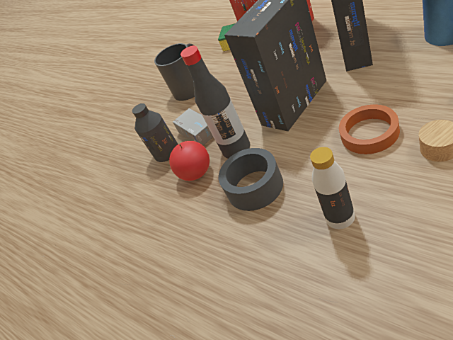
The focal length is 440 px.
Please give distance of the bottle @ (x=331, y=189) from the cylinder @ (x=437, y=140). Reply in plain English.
The distance is about 8 inches.
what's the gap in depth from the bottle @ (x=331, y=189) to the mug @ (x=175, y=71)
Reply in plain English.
Just about 16 inches.
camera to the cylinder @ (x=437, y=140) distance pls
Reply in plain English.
27 inches.
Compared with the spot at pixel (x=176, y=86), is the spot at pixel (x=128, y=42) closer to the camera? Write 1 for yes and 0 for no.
0
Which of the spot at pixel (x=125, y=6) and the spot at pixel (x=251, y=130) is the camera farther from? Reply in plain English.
The spot at pixel (x=125, y=6), I'd say.
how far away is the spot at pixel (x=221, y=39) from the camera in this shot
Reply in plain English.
45 inches or so.
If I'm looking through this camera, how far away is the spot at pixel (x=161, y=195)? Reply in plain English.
About 34 inches from the camera.
